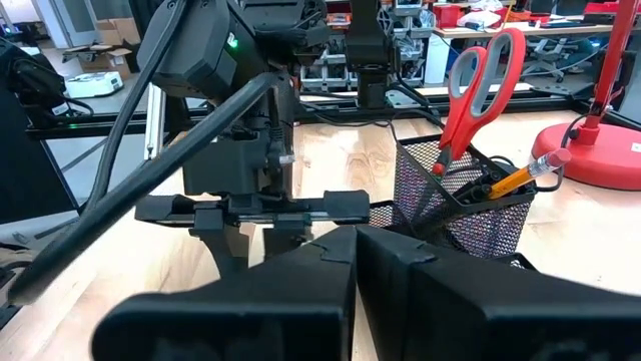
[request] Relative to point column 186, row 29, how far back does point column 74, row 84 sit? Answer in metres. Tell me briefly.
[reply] About 3.122 m.
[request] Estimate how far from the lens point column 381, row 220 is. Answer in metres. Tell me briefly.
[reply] Point column 381, row 220 sits about 0.311 m away.
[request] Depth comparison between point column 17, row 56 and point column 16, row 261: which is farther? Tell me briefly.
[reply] Point column 17, row 56 is further.
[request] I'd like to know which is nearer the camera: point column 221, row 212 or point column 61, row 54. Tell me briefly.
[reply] That would be point column 221, row 212.
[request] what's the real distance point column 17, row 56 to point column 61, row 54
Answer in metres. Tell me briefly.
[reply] Straight line: 4.246 m.
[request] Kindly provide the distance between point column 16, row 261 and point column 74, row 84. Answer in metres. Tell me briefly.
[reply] It's about 3.950 m.
